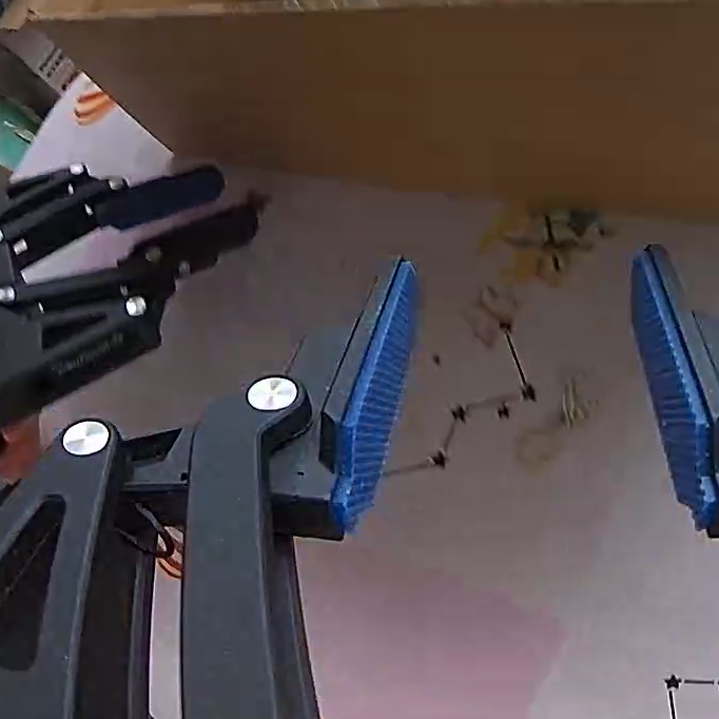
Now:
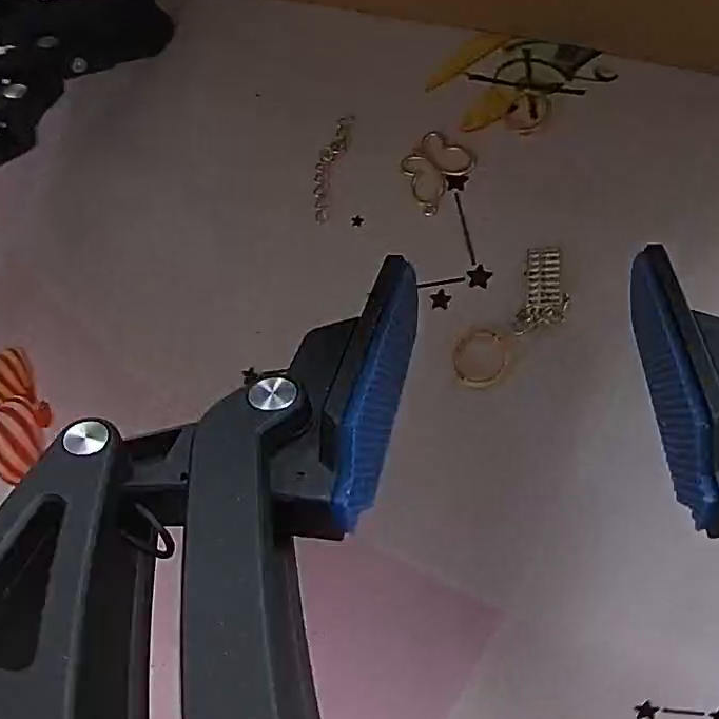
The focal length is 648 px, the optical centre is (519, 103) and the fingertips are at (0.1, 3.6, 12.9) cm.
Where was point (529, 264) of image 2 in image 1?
[564, 381]
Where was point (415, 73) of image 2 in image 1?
[465, 240]
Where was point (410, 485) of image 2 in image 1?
[485, 537]
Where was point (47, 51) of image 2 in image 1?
[155, 263]
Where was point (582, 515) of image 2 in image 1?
[621, 551]
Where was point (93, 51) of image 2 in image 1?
[193, 254]
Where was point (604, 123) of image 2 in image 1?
[610, 270]
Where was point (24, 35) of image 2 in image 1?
[132, 247]
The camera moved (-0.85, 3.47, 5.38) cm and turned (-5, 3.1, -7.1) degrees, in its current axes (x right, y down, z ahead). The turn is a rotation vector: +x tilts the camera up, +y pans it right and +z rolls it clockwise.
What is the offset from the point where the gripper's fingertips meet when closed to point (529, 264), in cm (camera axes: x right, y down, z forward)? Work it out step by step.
Same point in image 1: (564, 381)
Lens distortion: too large to triangulate
Depth by eye ≈ 14.4 cm
Right of the camera = (x - centre x) · depth / focal length = (529 - 519) · 14.4 / 648 = 0.2 cm
Down from the camera = (y - centre y) · depth / focal length = (264 - 103) · 14.4 / 648 = 3.6 cm
From the fingertips = (right, down, depth) - fingertips = (0.2, 3.6, 14.4) - (0.1, 3.6, 12.9) = (0.1, 0.0, 1.5) cm
Is that point where the fingertips would close? maybe
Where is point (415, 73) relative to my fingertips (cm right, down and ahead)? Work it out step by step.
Same point in image 1: (465, 240)
Lens distortion: small
Without the rotation = (465, 240) rotated by (5, -3.1, 7.1) degrees = (418, 173)
Shift in y = 173 - 73 = 100 px
Pixels from centre = 173 - 103 = 70 px
Depth = (focal length · move down - pixels from centre · move ahead) / shift = (648 · 3.47 - 70 · 5.38) / 100 = (2248.56 - 376.6) / 100 = 1871.96 / 100 = 18.7 cm
Right of the camera = (x - centre x) · depth / focal length = (415 - 519) · 18.7 / 648 = -3.0 cm
Down from the camera = (y - centre y) · depth / focal length = (73 - 103) · 18.7 / 648 = -0.9 cm
From the fingertips = (right, down, depth) - fingertips = (-3.0, -0.9, 18.7) - (0.1, 3.6, 12.9) = (-3.1, -4.5, 5.8) cm
Is that point where the fingertips would close? no
